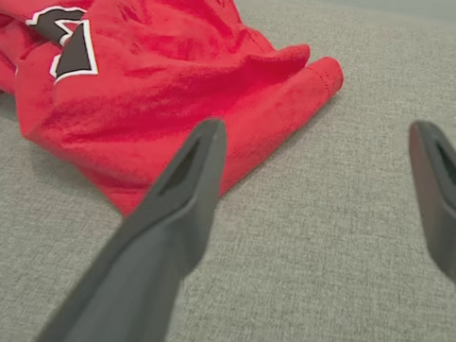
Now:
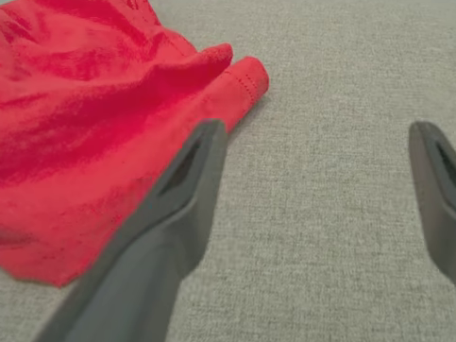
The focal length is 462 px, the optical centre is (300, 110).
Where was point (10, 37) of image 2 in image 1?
[125, 17]
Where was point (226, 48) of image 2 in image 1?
[305, 48]
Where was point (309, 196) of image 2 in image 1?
[378, 181]
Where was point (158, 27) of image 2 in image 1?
[241, 25]
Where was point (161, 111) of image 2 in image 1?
[249, 95]
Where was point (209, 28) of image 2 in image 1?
[281, 31]
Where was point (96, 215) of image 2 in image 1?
hidden
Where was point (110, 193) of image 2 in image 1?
hidden
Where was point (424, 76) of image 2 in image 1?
out of view
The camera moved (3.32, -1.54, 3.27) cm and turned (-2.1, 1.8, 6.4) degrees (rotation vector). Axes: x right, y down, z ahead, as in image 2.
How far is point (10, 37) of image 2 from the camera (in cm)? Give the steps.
In image 1: (125, 17)
Lens distortion: small
Without the rotation = (125, 17) rotated by (2.1, -1.8, -6.4) degrees = (96, 19)
Shift in x = 96 - 10 = 86 px
Pixels from centre = 96 - 300 = -204 px
Depth = (focal length × move right - pixels from centre × move ahead) / shift = (462 × 3.32 - (-204) × 3.27) / 86 = (1533.84 - (-667.08)) / 86 = 2200.92 / 86 = 25.6 cm
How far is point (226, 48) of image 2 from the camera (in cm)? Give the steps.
In image 1: (305, 48)
Lens distortion: small
Without the rotation = (305, 48) rotated by (2.1, -1.8, -6.4) degrees = (283, 31)
Shift in x = 283 - 226 = 57 px
Pixels from centre = 283 - 300 = -17 px
Depth = (focal length × move right - pixels from centre × move ahead) / shift = (462 × 3.32 - (-17) × 3.27) / 57 = (1533.84 - (-55.59)) / 57 = 1589.43 / 57 = 27.9 cm
